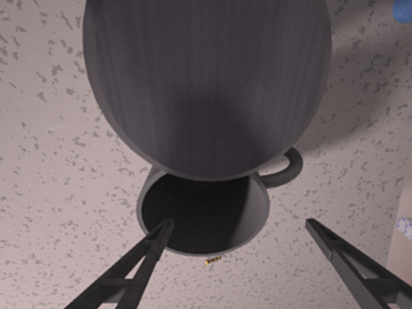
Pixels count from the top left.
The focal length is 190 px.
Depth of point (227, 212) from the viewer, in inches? Approx. 6.7 in
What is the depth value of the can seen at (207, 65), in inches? Approx. 1.5 in
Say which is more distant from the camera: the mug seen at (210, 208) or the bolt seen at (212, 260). The bolt
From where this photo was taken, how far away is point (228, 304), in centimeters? Approx. 34.0 cm
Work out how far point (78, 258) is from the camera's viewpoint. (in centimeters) Approx. 26.5 cm
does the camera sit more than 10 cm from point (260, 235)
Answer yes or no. Yes
